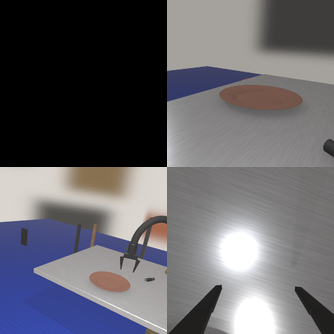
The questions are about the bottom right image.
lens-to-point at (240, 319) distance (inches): 6.3
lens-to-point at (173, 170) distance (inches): 4.6
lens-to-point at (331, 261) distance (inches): 5.5
